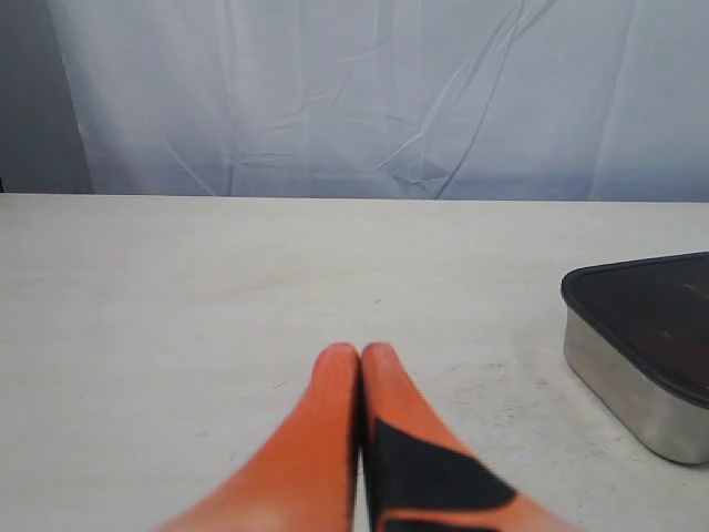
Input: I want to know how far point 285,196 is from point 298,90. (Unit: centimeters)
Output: About 14.8 centimeters
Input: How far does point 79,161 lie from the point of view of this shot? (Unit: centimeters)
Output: About 72.8 centimeters
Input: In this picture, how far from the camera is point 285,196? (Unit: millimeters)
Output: About 757 millimeters
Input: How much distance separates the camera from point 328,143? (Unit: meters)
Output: About 0.723 meters
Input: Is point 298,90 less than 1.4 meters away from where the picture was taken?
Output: Yes
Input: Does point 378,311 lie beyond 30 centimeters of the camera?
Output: Yes
